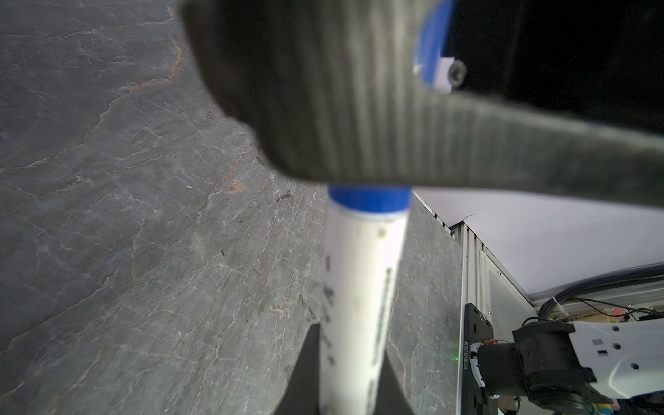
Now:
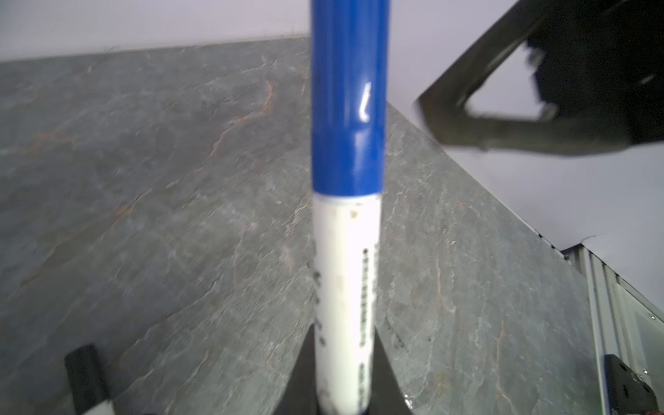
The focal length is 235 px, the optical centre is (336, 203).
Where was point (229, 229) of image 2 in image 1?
[125, 218]
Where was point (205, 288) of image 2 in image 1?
[94, 285]
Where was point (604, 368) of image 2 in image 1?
[464, 313]
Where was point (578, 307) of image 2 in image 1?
[454, 271]
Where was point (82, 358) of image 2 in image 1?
out of view
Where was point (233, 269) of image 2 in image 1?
[131, 262]
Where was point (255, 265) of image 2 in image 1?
[159, 256]
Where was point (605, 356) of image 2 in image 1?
[466, 304]
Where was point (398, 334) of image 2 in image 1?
[310, 308]
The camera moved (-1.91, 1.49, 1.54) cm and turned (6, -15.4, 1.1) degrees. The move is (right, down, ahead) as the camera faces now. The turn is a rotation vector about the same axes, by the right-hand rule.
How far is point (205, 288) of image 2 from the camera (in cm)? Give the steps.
In image 1: (94, 285)
Lens distortion: small
Without the rotation = (94, 285) rotated by (-6, 15.4, -1.1) degrees = (193, 298)
Disparity in x = 193 - 205 = -12 px
Pixels from centre = 193 - 336 = -143 px
Depth = (focal length × move right - pixels from centre × move ahead) / disparity = (235 × (-1.91) - (-143) × 1.54) / (-12) = (-448.85 - (-220.22)) / (-12) = -228.63 / (-12) = 19.1 cm
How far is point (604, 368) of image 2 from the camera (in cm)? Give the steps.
In image 1: (464, 313)
Lens distortion: small, but non-square pixels can throw off triangulation
Estimated depth ≈ 31.3 cm
